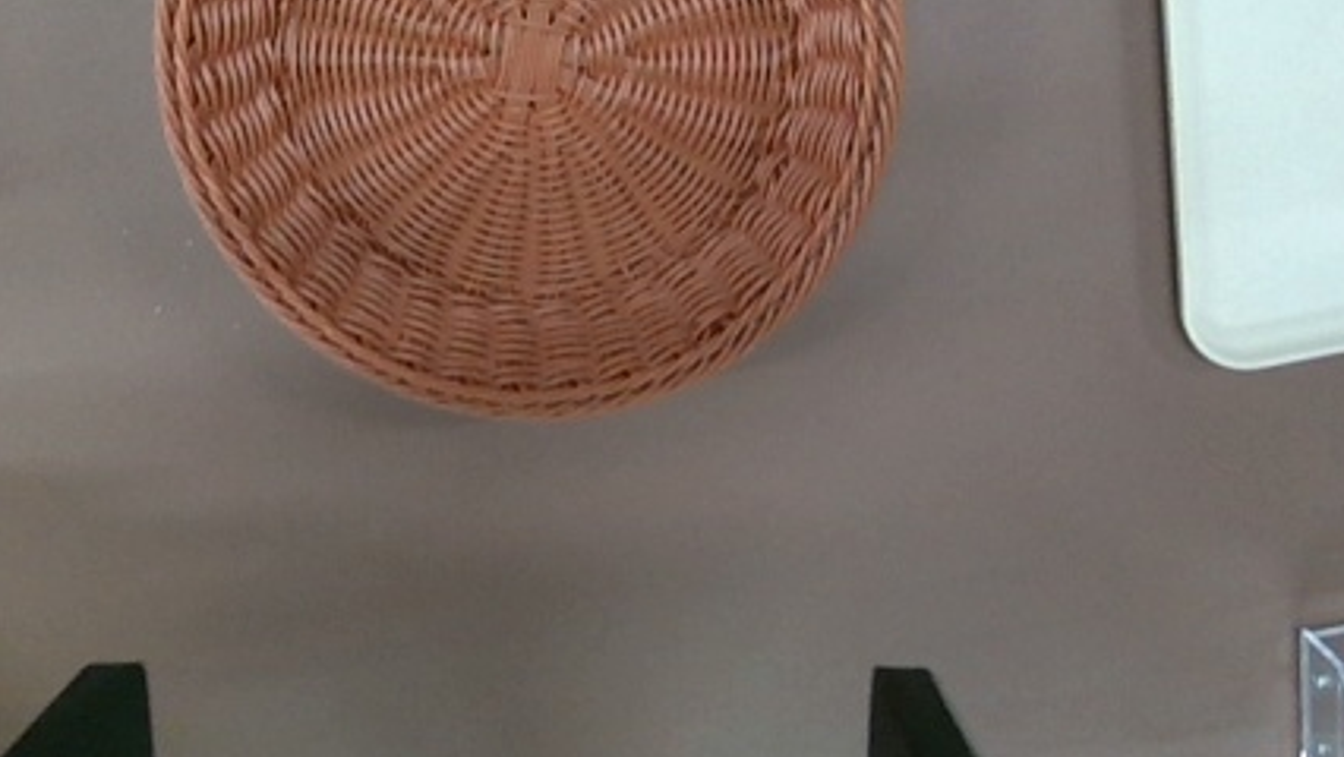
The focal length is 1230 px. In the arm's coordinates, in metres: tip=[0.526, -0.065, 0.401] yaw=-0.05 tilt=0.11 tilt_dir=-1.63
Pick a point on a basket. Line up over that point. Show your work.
Basket: at (528, 42)
Spot straight below the gripper: (577, 176)
Offset right in the image ≈ -0.020 m
Offset up in the image ≈ 0.057 m
Image right, in the arm's axes = (cos(yaw), sin(yaw)) = (cos(-0.05), sin(-0.05)) = (0.999, -0.050)
Image up, in the arm's axes = (-sin(yaw), cos(yaw)) = (0.050, 0.999)
Move = offset right × image right + offset up × image up = -0.020 × (0.999, -0.050) + 0.057 × (0.050, 0.999) = (-0.017, 0.058) m
New position = tip + move = (0.526, -0.065) + (-0.017, 0.058) = (0.509, -0.007) m
Length of the move = √((-0.017)² + 0.058²) = 0.060 m
Lined up before moving (within 0.02 m)? 0.060 ≥ 0.02, so no
